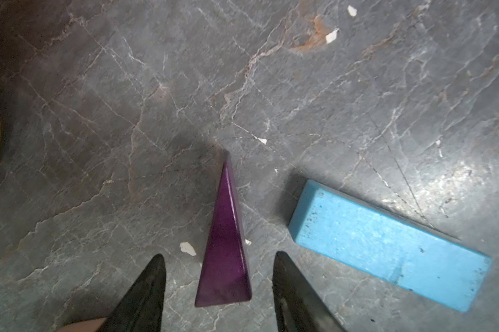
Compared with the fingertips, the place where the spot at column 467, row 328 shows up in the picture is lower.
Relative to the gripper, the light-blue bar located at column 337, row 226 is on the right.
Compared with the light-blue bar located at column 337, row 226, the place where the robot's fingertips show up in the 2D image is lower.
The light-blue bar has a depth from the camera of 4.1 inches.
